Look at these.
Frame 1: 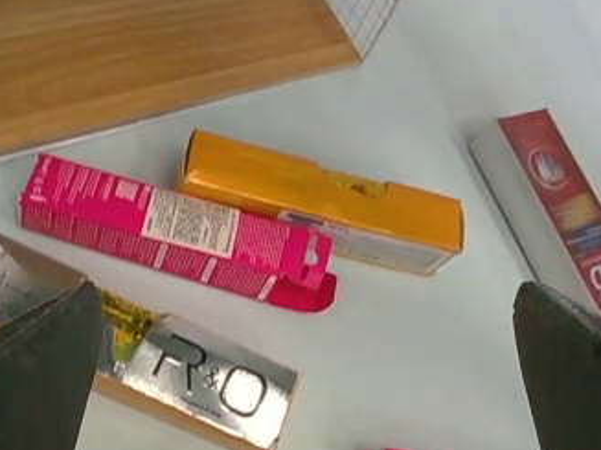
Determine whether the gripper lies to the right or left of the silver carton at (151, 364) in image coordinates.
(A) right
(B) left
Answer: (A) right
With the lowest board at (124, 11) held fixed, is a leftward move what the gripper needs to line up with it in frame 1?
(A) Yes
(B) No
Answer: (A) Yes
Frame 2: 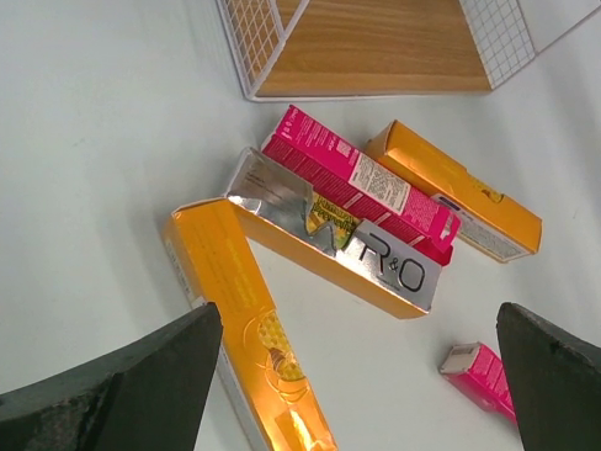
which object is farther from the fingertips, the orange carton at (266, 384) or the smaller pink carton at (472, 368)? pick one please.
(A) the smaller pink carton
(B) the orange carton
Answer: (A) the smaller pink carton
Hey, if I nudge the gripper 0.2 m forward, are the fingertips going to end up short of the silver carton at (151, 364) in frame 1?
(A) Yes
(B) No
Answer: (B) No
